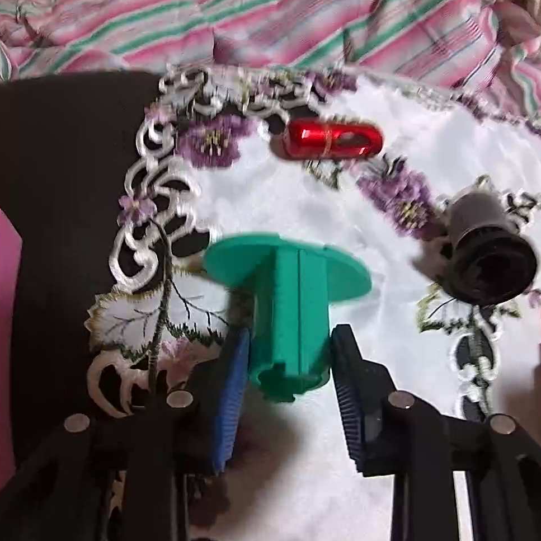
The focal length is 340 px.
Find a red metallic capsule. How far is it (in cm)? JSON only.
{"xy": [330, 139], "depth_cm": 21.6}
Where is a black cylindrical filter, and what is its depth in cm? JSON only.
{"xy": [487, 253], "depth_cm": 16.6}
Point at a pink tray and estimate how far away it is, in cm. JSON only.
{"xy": [0, 278], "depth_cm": 11.9}
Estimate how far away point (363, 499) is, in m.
0.117
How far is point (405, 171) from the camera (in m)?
0.247
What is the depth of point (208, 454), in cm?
6.3
